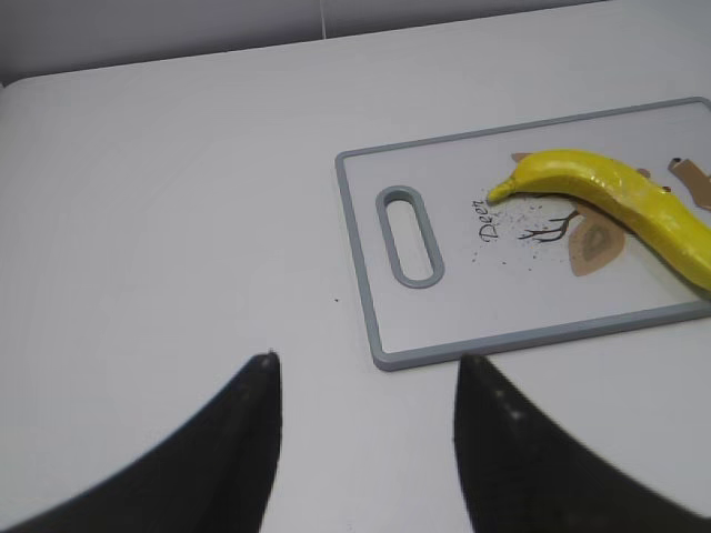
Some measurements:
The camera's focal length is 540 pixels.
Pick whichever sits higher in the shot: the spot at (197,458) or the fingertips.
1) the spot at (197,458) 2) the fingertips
2)
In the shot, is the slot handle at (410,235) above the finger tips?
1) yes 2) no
1)
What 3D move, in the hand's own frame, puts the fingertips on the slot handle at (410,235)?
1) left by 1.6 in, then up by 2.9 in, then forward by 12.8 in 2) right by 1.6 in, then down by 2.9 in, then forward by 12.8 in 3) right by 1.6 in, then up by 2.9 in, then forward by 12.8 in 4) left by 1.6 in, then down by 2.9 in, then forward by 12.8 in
2)
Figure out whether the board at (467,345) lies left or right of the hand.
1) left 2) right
2)
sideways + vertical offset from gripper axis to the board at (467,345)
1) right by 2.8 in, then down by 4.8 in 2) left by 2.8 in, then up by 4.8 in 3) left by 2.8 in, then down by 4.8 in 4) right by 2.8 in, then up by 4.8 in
1)
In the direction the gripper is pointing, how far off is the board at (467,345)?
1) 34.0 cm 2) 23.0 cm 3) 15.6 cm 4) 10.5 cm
2)
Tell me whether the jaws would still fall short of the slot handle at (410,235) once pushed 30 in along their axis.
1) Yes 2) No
2)
